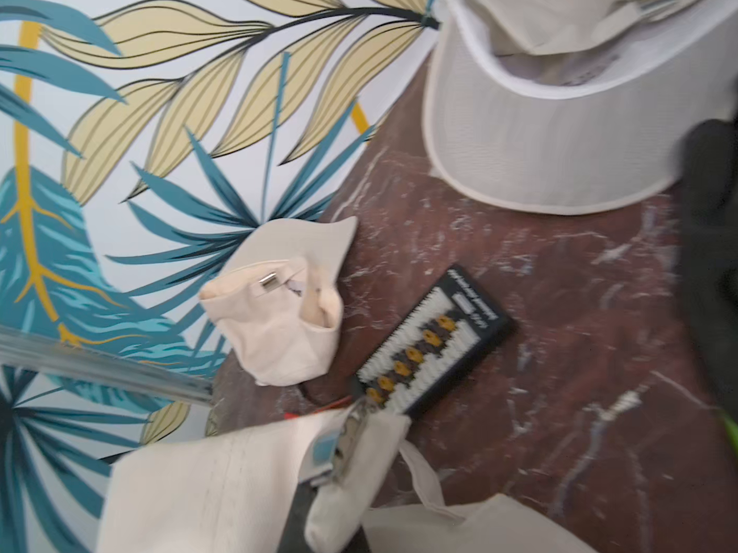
The z-distance from the camera to point (x=681, y=262) is 21.2 cm.
The z-distance from the camera to point (x=707, y=12) is 24.5 cm.
The z-distance from the camera to point (x=381, y=101) is 51.4 cm.
The z-distance from the camera to point (x=602, y=518) is 19.7 cm.
